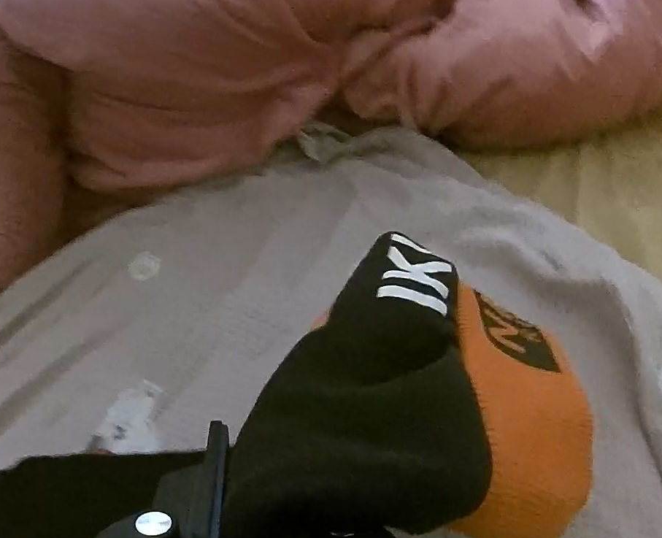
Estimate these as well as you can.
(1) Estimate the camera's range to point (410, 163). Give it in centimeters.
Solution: 41.1 centimeters
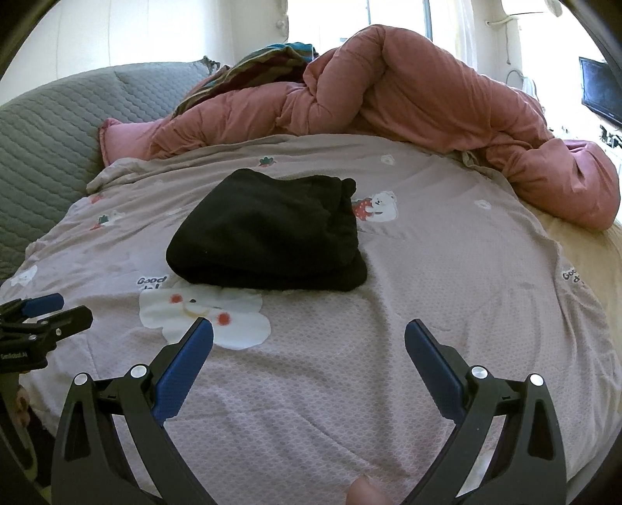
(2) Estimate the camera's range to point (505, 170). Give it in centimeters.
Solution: 39.4 centimeters
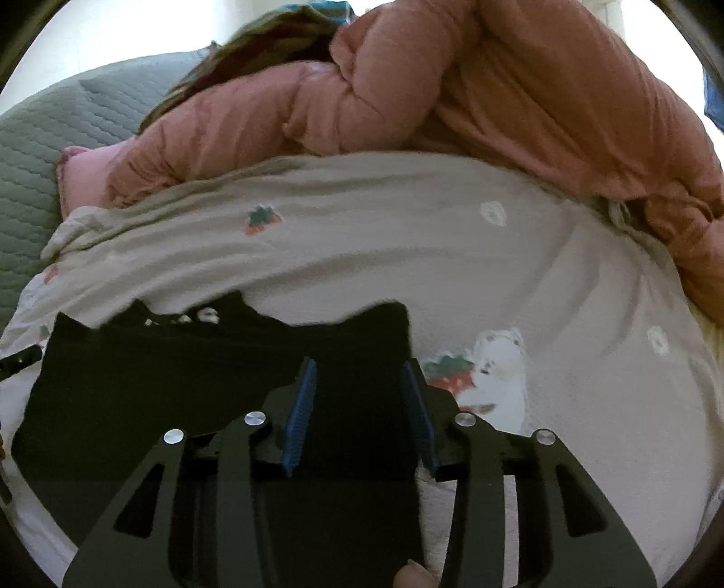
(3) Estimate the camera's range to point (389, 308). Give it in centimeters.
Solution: 19.8 centimeters
